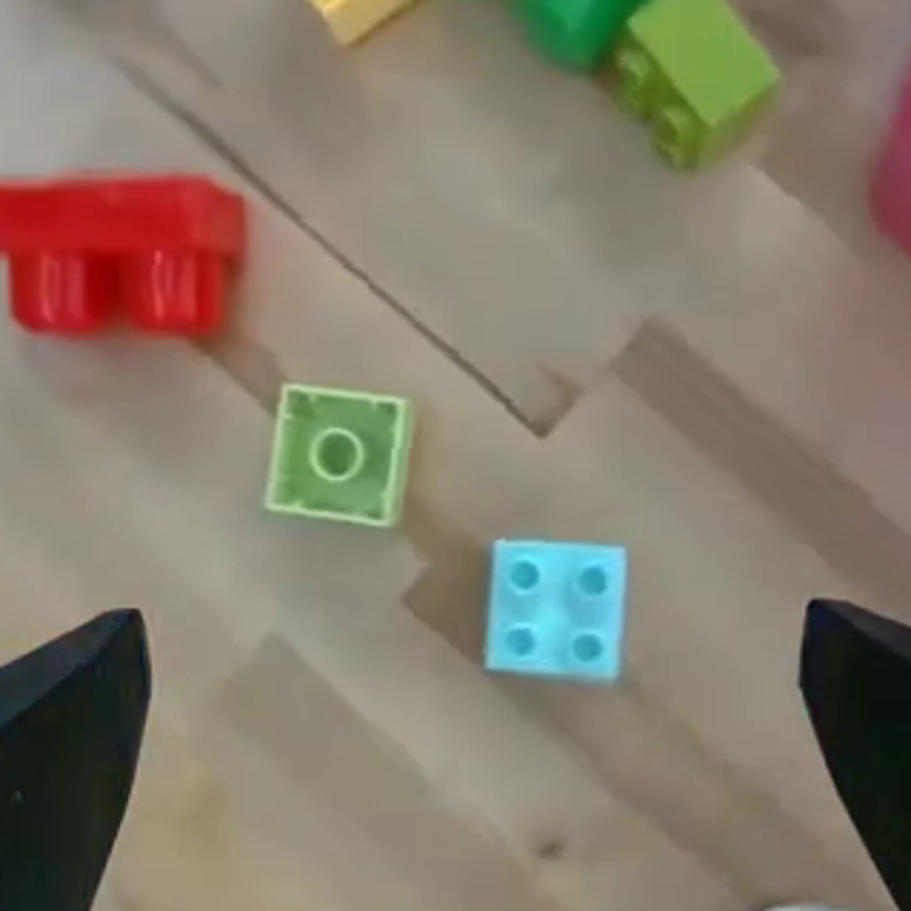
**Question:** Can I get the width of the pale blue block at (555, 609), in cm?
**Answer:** About 3.3 centimetres, judging by the image.

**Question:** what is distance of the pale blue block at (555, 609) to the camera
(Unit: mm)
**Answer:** Approximately 225 millimetres.

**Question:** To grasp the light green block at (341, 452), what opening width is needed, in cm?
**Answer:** Approximately 3.4 centimetres.

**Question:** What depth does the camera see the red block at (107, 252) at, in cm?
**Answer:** Its depth is about 23.4 centimetres.

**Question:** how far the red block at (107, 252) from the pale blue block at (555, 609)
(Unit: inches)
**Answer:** My estimate is 5.6 inches.

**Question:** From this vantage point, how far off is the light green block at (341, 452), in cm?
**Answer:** About 23.4 centimetres from the camera.

